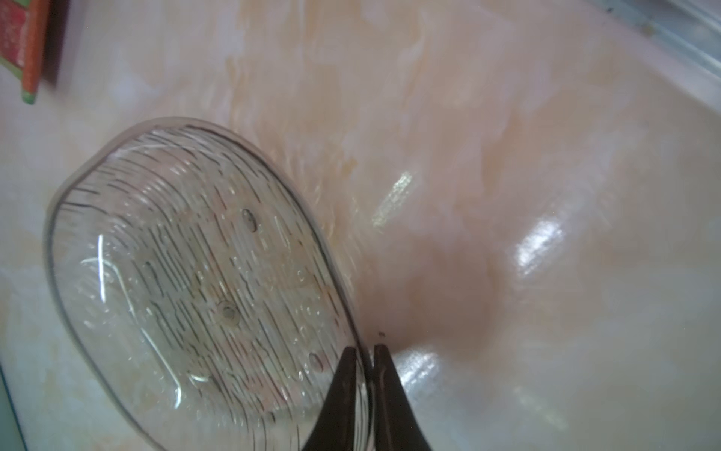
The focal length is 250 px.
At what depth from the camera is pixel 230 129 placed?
96 mm

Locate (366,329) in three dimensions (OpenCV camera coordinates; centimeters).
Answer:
(0.1, 4.2, 9.9)

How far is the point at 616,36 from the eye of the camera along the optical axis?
0.207ft

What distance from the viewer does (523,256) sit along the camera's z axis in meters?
0.078

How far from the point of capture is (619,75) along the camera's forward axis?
0.209ft

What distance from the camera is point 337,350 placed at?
0.344 ft

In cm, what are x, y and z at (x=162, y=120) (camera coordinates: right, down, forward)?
(-8.4, -3.6, 10.4)

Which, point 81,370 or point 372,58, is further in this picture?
point 81,370

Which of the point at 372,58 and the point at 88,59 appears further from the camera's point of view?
the point at 88,59

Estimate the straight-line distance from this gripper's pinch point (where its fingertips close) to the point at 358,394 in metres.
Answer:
0.019

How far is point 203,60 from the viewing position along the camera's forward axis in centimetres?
9.3

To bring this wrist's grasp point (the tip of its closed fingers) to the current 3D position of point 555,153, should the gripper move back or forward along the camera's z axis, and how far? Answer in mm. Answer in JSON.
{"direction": "back", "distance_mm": 24}

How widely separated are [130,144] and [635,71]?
0.576 ft

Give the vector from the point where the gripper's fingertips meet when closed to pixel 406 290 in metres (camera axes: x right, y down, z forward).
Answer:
(0.016, -0.025, -0.003)

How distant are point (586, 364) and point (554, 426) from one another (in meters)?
0.026

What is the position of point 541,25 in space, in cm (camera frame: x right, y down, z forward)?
(4.6, -4.6, 6.5)

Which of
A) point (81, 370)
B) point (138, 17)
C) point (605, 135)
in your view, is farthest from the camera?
point (81, 370)

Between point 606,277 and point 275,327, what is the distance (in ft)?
0.390

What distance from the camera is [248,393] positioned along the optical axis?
124 mm

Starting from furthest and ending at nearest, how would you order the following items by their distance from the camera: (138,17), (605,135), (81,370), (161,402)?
1. (81,370)
2. (161,402)
3. (138,17)
4. (605,135)

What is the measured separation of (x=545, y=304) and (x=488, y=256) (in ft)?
0.074

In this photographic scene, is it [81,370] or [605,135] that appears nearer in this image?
[605,135]

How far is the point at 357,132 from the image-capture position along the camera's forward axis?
3.29 inches

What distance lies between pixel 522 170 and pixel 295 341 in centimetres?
10.5

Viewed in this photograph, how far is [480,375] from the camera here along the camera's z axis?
3.59 inches

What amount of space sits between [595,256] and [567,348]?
0.030 m

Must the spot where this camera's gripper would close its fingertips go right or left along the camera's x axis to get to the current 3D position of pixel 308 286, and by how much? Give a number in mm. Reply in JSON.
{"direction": "left", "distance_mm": 22}
